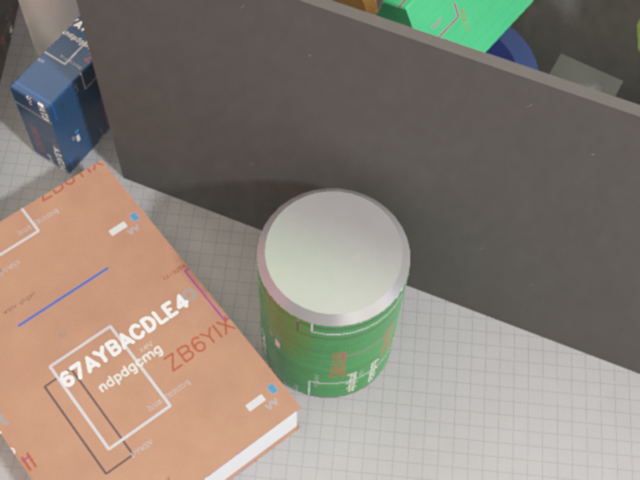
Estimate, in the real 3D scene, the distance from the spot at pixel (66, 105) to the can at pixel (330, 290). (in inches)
8.2 inches
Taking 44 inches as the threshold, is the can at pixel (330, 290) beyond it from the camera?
Nope
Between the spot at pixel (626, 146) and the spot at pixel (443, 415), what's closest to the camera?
The spot at pixel (626, 146)
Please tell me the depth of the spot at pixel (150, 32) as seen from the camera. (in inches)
20.3 inches
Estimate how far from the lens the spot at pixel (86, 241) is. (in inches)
23.8 inches
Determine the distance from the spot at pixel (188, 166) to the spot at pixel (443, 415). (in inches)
7.8 inches
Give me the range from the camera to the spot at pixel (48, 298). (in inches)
23.1 inches
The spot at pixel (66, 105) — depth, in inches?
24.3 inches
